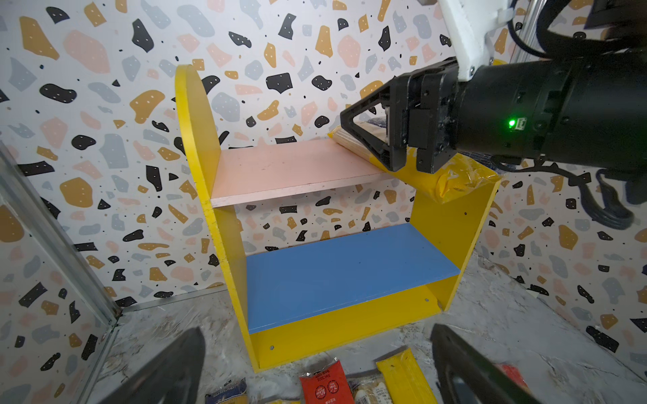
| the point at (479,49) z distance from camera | 16.3 cm |
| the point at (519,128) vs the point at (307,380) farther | the point at (307,380) |
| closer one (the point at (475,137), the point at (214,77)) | the point at (475,137) |
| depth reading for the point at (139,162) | 49.6 cm |
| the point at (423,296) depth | 63.7 cm |
